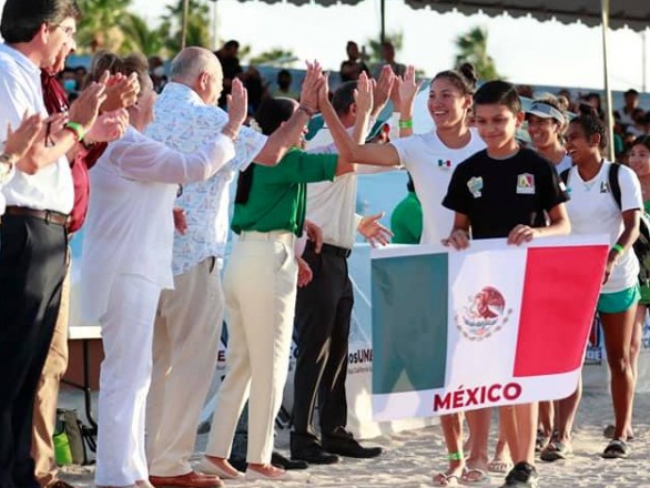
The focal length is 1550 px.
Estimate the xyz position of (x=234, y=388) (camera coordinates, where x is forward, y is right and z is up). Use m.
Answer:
(7.68, -0.45, -0.72)

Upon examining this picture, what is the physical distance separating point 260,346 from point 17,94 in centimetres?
230

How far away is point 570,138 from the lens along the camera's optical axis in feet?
28.5

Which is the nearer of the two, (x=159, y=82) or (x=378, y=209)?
(x=378, y=209)

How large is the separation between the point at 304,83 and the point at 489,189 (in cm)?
94

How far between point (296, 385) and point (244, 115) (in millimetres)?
2258

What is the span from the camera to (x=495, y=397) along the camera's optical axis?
6.75 metres

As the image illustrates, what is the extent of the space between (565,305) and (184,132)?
1.87m

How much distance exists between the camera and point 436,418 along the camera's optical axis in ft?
34.8

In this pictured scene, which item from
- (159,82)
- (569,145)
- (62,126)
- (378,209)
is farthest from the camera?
(159,82)

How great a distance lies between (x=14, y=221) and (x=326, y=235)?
3165 mm

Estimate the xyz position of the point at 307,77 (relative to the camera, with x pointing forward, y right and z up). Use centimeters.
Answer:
(680, -8, 73)

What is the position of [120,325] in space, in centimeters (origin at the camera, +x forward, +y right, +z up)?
(654, -86, -34)

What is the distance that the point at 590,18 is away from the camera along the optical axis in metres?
23.8

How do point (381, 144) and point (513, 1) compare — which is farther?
point (513, 1)

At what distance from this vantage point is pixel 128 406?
21.5ft

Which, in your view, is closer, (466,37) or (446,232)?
(446,232)

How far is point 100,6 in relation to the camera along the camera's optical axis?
53.1 meters

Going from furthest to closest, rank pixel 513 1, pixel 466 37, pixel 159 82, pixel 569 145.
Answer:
1. pixel 466 37
2. pixel 513 1
3. pixel 159 82
4. pixel 569 145

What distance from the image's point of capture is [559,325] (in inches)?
269

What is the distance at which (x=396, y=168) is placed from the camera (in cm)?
762

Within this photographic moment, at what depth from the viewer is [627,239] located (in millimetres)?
8551

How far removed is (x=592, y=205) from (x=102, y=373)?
3191mm
